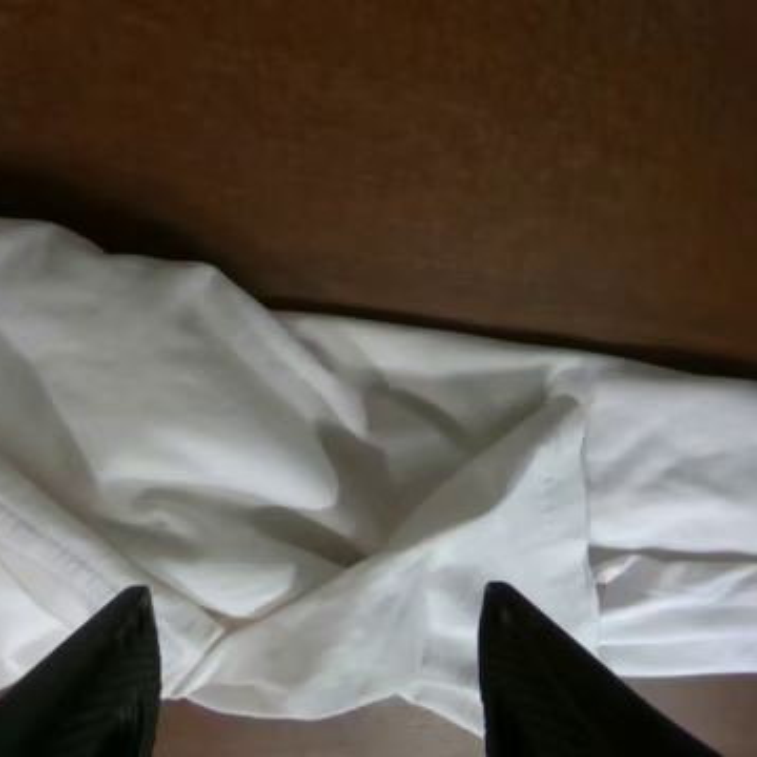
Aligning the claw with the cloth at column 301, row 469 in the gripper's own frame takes 1 centimetre left and 5 centimetres down.
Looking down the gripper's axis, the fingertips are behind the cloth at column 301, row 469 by 11 centimetres.
